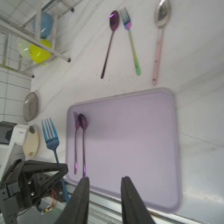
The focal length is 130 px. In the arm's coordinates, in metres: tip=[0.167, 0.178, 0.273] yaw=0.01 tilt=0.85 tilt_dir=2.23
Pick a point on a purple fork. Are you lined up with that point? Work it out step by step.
Purple fork: pixel (76, 121)
Spot straight below the gripper: (166, 151)
Gap right in the picture ≈ -0.308 m
Gap up in the picture ≈ 0.083 m
Picture right, in the arm's axes = (cos(yaw), sin(yaw)) = (cos(0.01), sin(0.01)) = (1.000, 0.010)
Picture up, in the arm's axes = (-sin(yaw), cos(yaw)) = (-0.010, 1.000)
Move = gap right * picture right + gap up * picture up = -0.308 * (1.000, 0.010) + 0.083 * (-0.010, 1.000) = (-0.309, 0.080) m
New position = tip + move = (0.167, 0.178) + (-0.309, 0.080) = (-0.142, 0.258) m
Length of the move = sqrt((-0.309)^2 + 0.080^2) = 0.319 m
Lined up (within 0.02 m)? 0.319 >= 0.02, so no
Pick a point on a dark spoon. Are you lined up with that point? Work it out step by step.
Dark spoon: pixel (109, 48)
Spot straight below the gripper: (166, 151)
Gap right in the picture ≈ -0.161 m
Gap up in the picture ≈ 0.318 m
Picture right, in the arm's axes = (cos(yaw), sin(yaw)) = (cos(0.01), sin(0.01)) = (1.000, 0.010)
Picture up, in the arm's axes = (-sin(yaw), cos(yaw)) = (-0.010, 1.000)
Move = gap right * picture right + gap up * picture up = -0.161 * (1.000, 0.010) + 0.318 * (-0.010, 1.000) = (-0.164, 0.316) m
New position = tip + move = (0.167, 0.178) + (-0.164, 0.316) = (0.003, 0.494) m
Length of the move = sqrt((-0.164)^2 + 0.316^2) = 0.356 m
Lined up (within 0.02 m)? 0.356 >= 0.02, so no
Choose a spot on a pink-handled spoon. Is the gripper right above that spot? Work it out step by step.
Pink-handled spoon: pixel (158, 48)
Spot straight below the gripper: (166, 151)
Gap right in the picture ≈ -0.001 m
Gap up in the picture ≈ 0.255 m
Picture right, in the arm's axes = (cos(yaw), sin(yaw)) = (cos(0.01), sin(0.01)) = (1.000, 0.010)
Picture up, in the arm's axes = (-sin(yaw), cos(yaw)) = (-0.010, 1.000)
Move = gap right * picture right + gap up * picture up = -0.001 * (1.000, 0.010) + 0.255 * (-0.010, 1.000) = (-0.004, 0.255) m
New position = tip + move = (0.167, 0.178) + (-0.004, 0.255) = (0.163, 0.433) m
Length of the move = sqrt((-0.004)^2 + 0.255^2) = 0.255 m
Lined up (within 0.02 m)? 0.255 >= 0.02, so no
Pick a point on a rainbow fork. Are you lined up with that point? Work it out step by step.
Rainbow fork: pixel (132, 46)
Spot straight below the gripper: (166, 151)
Gap right in the picture ≈ -0.076 m
Gap up in the picture ≈ 0.292 m
Picture right, in the arm's axes = (cos(yaw), sin(yaw)) = (cos(0.01), sin(0.01)) = (1.000, 0.010)
Picture up, in the arm's axes = (-sin(yaw), cos(yaw)) = (-0.010, 1.000)
Move = gap right * picture right + gap up * picture up = -0.076 * (1.000, 0.010) + 0.292 * (-0.010, 1.000) = (-0.079, 0.291) m
New position = tip + move = (0.167, 0.178) + (-0.079, 0.291) = (0.088, 0.469) m
Length of the move = sqrt((-0.079)^2 + 0.291^2) = 0.302 m
Lined up (within 0.02 m)? 0.302 >= 0.02, so no
